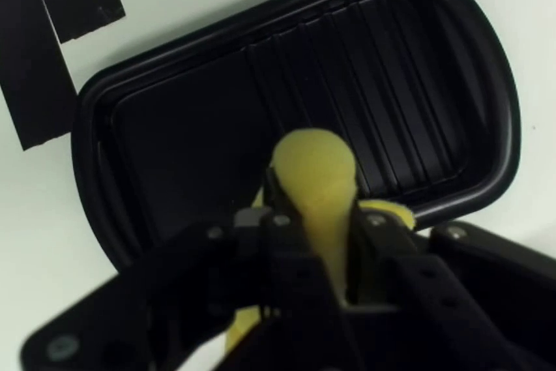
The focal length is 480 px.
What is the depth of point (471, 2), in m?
0.26
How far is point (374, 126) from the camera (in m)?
0.29
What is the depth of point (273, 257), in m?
0.10
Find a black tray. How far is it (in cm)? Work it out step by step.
Position in the image: (366, 58)
Endpoints: (85, 211), (504, 53)
Span in the image = √((504 - 85)² + (211 - 53)²) = 448 px
Physical span ≈ 25.2 cm
Depth = focal length × physical span / span in the image = 480 × 25.2 / 448 = 27.0 cm
